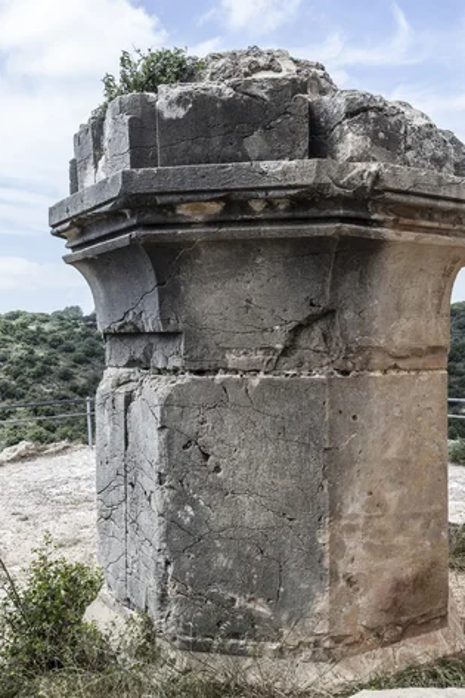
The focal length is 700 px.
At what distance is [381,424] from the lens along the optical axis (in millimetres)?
2783

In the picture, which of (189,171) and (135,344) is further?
(135,344)

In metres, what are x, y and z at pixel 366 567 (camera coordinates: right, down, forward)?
(0.53, 0.85, 2.77)

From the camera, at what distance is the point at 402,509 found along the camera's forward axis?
9.41 ft

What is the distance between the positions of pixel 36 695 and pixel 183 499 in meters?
0.96

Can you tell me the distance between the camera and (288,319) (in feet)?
8.71

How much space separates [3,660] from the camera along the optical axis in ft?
9.85

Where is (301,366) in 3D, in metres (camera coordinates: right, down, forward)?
(0.26, 0.07, 2.68)

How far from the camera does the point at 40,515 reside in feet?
22.5

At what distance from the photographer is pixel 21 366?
22.2 meters

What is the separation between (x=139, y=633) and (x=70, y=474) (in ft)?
22.3

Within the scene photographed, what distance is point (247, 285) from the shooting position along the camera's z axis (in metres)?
2.65

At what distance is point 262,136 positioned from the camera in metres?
2.62

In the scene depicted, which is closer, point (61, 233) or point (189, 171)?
point (189, 171)

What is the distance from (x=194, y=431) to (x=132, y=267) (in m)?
0.71

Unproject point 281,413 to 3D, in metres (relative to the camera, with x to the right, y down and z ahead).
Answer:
(0.18, 0.24, 2.66)

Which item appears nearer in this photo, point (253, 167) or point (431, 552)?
point (253, 167)

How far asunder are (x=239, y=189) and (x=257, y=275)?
0.33 metres

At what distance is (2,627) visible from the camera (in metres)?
3.02

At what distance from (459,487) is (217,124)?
6188mm

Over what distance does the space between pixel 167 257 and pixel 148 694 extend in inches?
61.9
